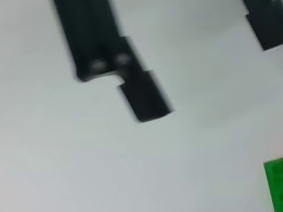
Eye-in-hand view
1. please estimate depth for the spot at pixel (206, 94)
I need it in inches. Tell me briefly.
Maybe 14.8 inches.
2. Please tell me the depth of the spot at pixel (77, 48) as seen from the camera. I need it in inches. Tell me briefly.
Somewhere near 9.9 inches.
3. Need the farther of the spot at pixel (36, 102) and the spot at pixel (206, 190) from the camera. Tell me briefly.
The spot at pixel (36, 102), by depth.
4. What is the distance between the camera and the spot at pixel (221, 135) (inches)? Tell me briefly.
The camera is 13.9 inches from the spot at pixel (221, 135).
